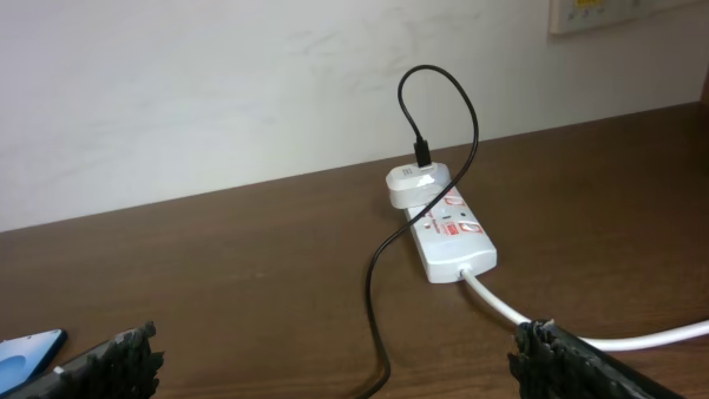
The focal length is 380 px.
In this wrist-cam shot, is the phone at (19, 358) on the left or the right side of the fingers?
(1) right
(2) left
2

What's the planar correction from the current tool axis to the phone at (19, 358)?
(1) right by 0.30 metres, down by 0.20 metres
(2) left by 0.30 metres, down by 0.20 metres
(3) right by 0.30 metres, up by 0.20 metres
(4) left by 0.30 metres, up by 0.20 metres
2

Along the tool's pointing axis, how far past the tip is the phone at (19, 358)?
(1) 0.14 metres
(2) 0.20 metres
2

